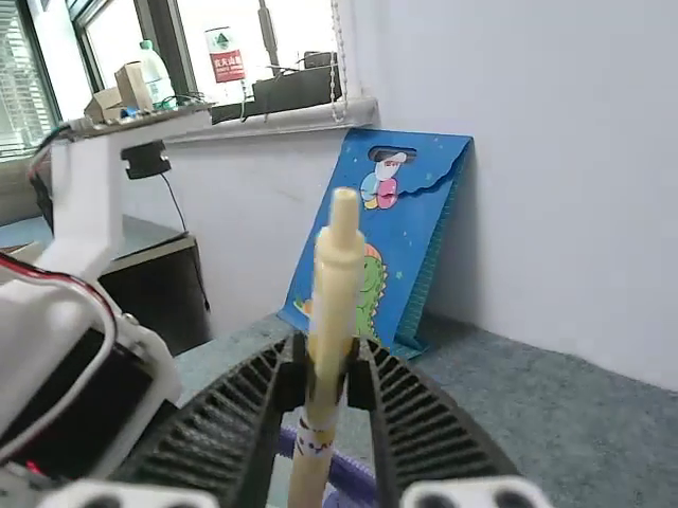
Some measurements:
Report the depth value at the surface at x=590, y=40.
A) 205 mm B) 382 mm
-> B)
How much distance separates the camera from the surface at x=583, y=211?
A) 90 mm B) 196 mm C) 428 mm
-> C)
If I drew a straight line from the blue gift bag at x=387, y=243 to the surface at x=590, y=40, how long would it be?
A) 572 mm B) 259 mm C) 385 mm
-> B)
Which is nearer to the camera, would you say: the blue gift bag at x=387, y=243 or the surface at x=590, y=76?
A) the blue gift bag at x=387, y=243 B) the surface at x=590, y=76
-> B)
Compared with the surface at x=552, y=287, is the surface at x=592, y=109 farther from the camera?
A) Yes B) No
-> B)
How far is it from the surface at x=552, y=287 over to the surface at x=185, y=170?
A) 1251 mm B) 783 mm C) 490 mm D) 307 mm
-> B)
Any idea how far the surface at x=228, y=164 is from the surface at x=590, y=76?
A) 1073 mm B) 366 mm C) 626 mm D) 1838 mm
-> C)
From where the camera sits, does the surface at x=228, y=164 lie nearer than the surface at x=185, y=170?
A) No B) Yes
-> B)
